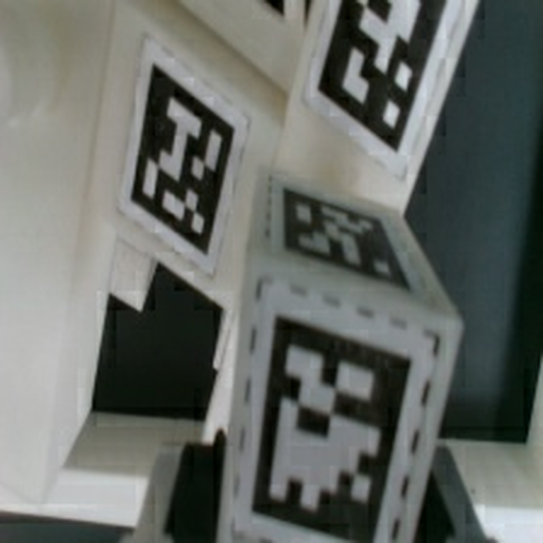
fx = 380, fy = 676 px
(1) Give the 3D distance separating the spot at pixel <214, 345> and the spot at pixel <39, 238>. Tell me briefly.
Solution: My estimate is 10.2 centimeters.
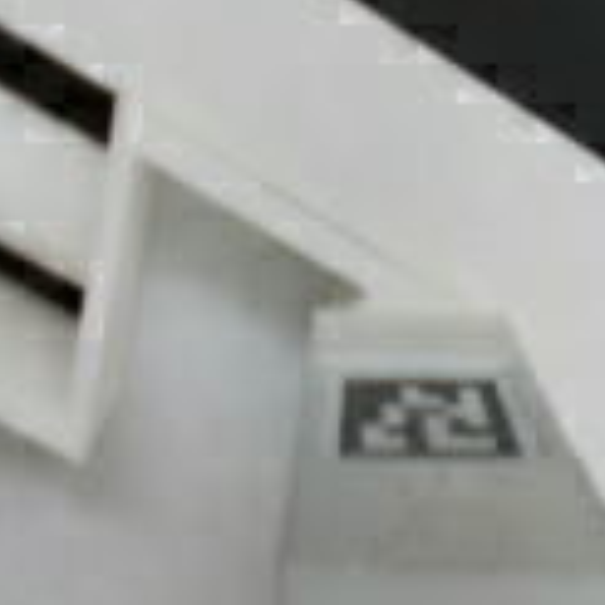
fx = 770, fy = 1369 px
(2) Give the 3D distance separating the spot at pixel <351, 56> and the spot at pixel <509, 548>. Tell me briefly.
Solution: My estimate is 6.8 centimeters.
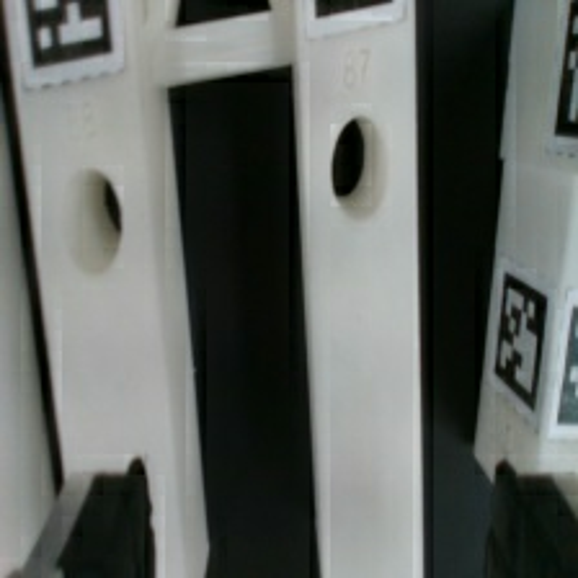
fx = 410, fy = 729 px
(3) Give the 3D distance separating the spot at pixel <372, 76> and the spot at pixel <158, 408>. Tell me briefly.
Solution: My estimate is 7.6 centimeters.
